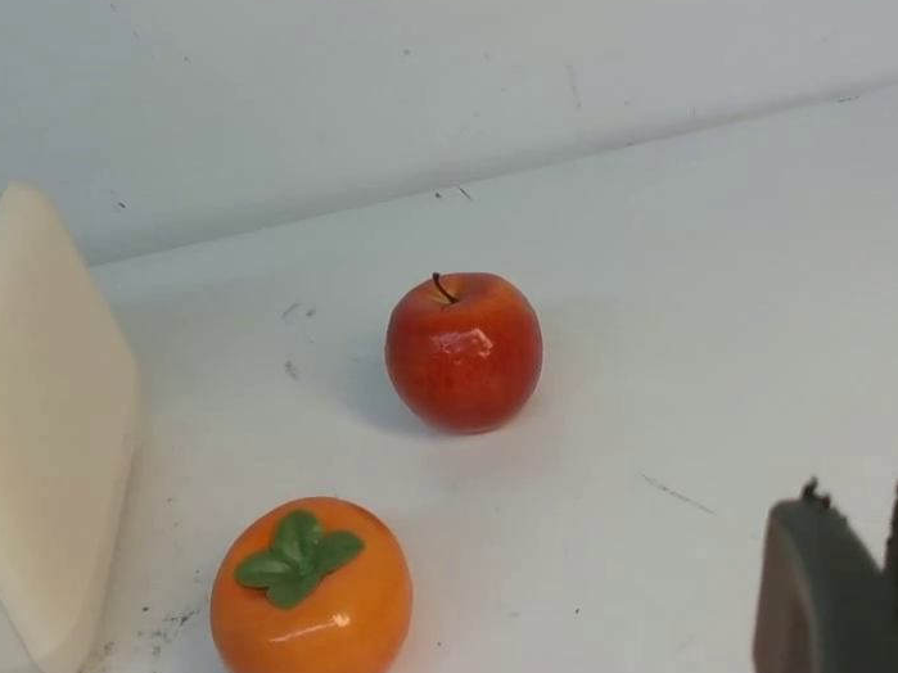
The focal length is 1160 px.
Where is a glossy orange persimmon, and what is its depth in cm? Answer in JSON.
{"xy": [311, 604], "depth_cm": 44.4}
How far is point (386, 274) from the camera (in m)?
0.767
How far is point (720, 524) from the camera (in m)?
0.502
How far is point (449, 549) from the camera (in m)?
0.533
